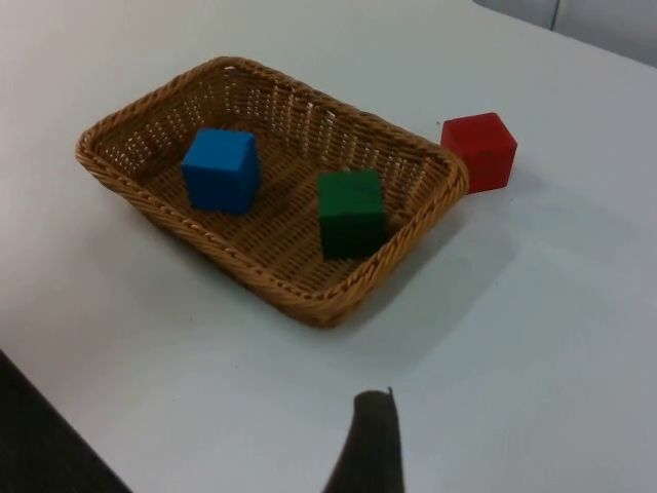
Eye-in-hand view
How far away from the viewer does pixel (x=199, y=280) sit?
In camera coordinates, pixel (x=199, y=280) has a depth of 50.9 cm.
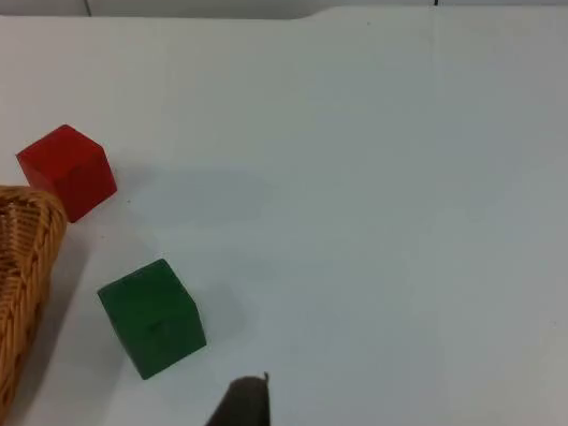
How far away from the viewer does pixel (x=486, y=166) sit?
In camera coordinates, pixel (x=486, y=166) has a depth of 56.8 cm.
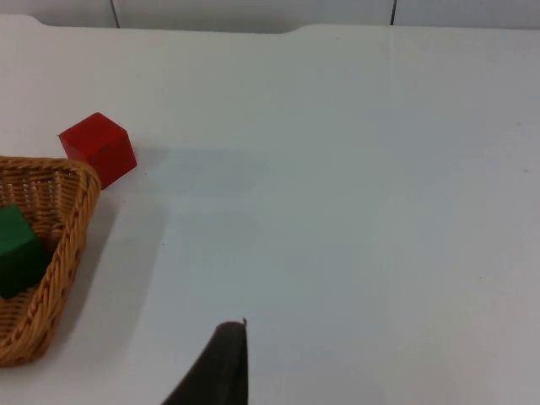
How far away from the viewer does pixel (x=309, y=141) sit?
In camera coordinates, pixel (x=309, y=141) has a depth of 57.8 cm.
